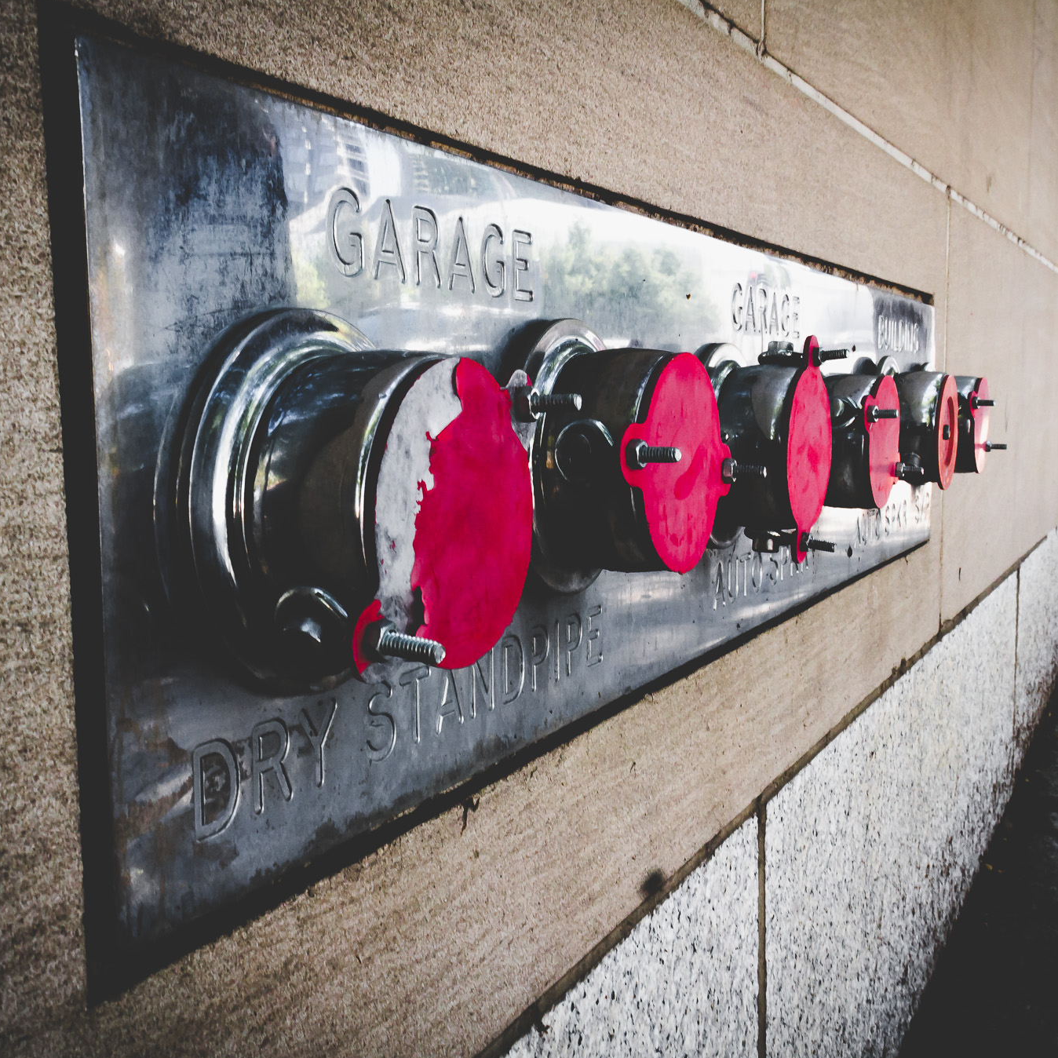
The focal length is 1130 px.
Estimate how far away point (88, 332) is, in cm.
32.3
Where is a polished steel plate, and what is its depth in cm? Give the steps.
Location: (410, 286)
Edge pixels: (153, 939), (555, 135)
Size in the image = √((555 - 153)² + (939 - 135)²) = 899 px
Physical size ≈ 31.1 cm
Depth = focal length × physical size / size in the image = 1130 × 31.1 / 899 = 39.1 cm
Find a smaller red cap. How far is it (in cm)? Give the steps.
Location: (685, 477)
Edge pixels: (678, 573), (682, 354)
Size in the image = √((682 - 678)² + (573 - 354)²) = 219 px
Physical size ≈ 9.0 cm
Depth = focal length × physical size / size in the image = 1130 × 9.0 / 219 = 46.4 cm
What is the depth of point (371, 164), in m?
0.405
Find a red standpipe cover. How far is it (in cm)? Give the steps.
Location: (461, 519)
Edge pixels: (447, 667), (474, 360)
Size in the image = √((474 - 447)² + (667 - 360)²) = 308 px
Physical size ≈ 9.6 cm
Depth = focal length × physical size / size in the image = 1130 × 9.6 / 308 = 35.2 cm
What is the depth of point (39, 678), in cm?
32.5
